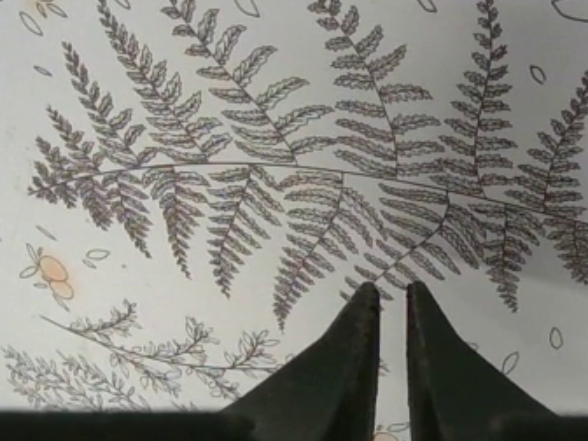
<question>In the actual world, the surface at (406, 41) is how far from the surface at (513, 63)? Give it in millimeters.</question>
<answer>22</answer>
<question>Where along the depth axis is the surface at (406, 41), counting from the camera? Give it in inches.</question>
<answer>5.4</answer>
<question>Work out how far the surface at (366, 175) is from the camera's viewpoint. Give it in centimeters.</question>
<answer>15.7</answer>
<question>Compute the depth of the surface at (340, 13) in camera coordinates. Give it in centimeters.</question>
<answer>14.0</answer>
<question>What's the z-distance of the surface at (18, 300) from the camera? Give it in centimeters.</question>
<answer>24.3</answer>
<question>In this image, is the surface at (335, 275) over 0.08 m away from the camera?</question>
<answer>Yes.</answer>
